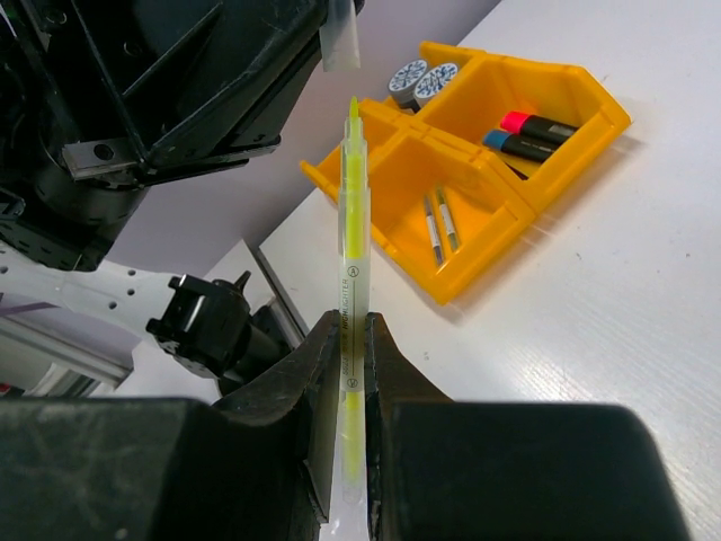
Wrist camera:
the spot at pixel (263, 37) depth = 117 millimetres.
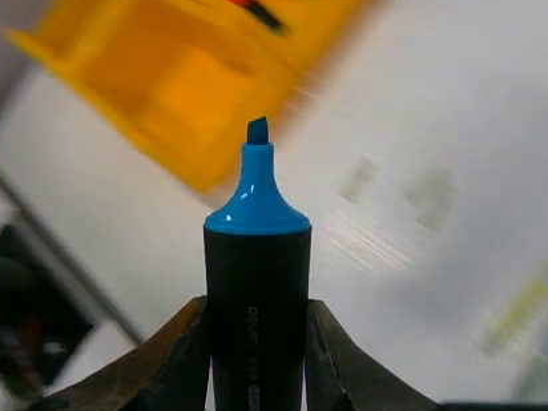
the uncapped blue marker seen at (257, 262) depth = 128 millimetres.
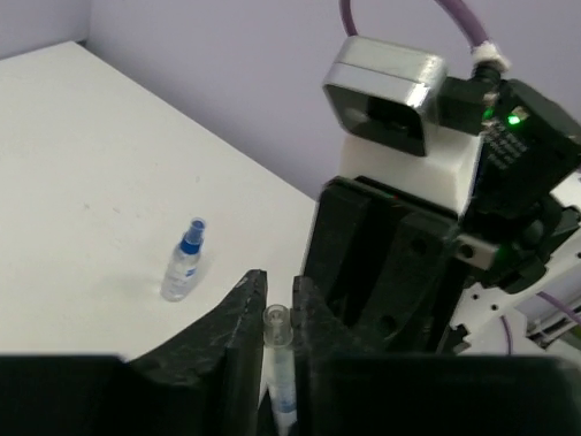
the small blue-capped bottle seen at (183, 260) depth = 500 millimetres.
